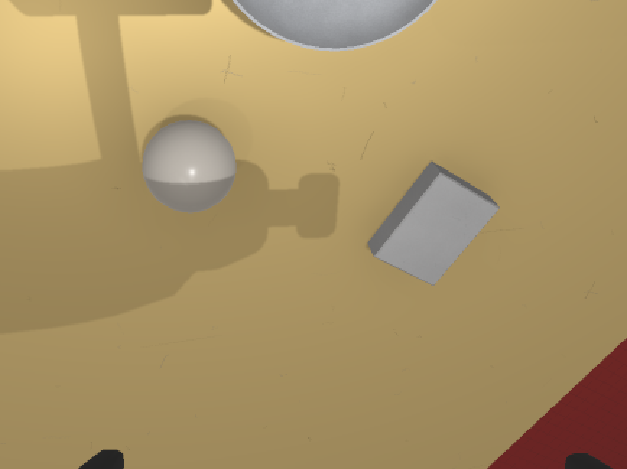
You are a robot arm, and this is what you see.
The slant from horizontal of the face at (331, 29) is 61°.
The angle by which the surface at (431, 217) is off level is 0°.
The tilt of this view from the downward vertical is 34°.
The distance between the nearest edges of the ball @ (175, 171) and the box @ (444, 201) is 8.7 centimetres.
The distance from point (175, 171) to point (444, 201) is 13.4 centimetres.
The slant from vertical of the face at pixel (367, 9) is 40°.
